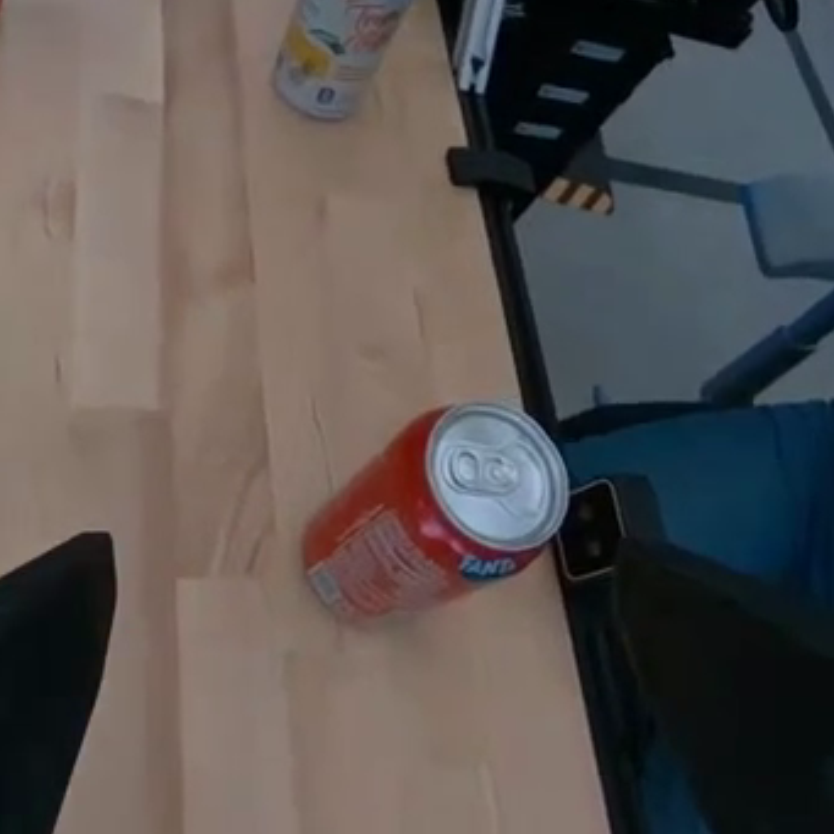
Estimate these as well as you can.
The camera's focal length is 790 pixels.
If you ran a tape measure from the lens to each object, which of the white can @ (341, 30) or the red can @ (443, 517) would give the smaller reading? The red can
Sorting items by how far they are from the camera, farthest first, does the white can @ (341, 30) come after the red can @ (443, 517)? No
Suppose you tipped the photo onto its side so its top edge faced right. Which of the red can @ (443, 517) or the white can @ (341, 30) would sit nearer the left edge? The red can
